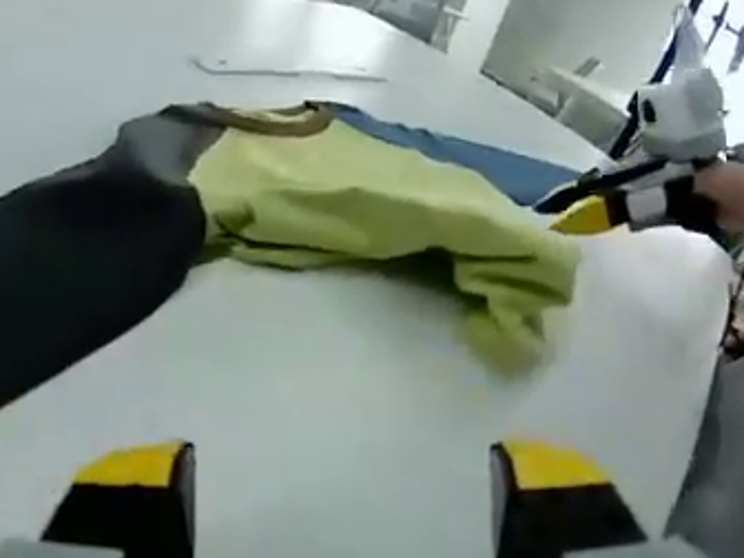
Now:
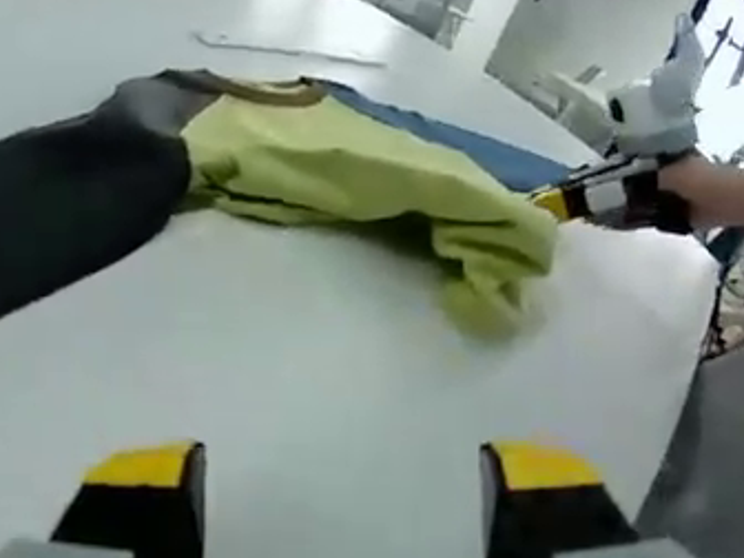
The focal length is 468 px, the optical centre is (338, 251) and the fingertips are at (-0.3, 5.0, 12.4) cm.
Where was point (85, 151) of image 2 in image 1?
[93, 204]
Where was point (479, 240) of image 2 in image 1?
[504, 275]
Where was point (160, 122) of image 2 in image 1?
[167, 166]
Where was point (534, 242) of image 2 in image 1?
[557, 274]
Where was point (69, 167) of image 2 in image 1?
[79, 222]
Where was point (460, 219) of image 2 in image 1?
[484, 255]
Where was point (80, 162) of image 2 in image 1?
[90, 217]
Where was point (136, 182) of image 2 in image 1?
[148, 235]
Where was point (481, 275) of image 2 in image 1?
[506, 311]
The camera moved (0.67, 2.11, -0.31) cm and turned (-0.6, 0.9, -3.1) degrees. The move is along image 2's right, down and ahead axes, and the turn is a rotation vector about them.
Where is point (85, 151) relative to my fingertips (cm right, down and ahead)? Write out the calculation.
Same point in image 1: (93, 204)
Lens distortion: too large to triangulate
Depth by eye ~ 23.7 cm
Right of the camera ~ -14.6 cm
Down from the camera ~ -5.7 cm
Offset = (right, down, depth) - fingertips = (-14.6, -5.7, 23.7) - (-0.3, 5.0, 12.4) = (-14.3, -10.7, 11.3) cm
If I closed now, would that point be between the fingertips? no
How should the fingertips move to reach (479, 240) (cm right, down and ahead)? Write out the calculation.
Same point in image 1: (504, 275)
Lens distortion: small
Without the rotation = (504, 275) rotated by (0.6, -0.9, 3.1) degrees = (494, 279)
Shift in y = 279 - 240 = 39 px
Pixels from centre = 279 - 251 = 28 px
Depth = (focal length * move down - pixels from centre * move ahead) / shift = (468 * 2.11 - 28 * (-0.31)) / 39 = (987.48 - (-8.68)) / 39 = 996.16 / 39 = 25.5 cm
Right of the camera ~ 7.9 cm
Down from the camera ~ -0.6 cm
Offset = (right, down, depth) - fingertips = (7.9, -0.6, 25.5) - (-0.3, 5.0, 12.4) = (8.2, -5.6, 13.1) cm
If I closed now, would that point be between the fingertips? no
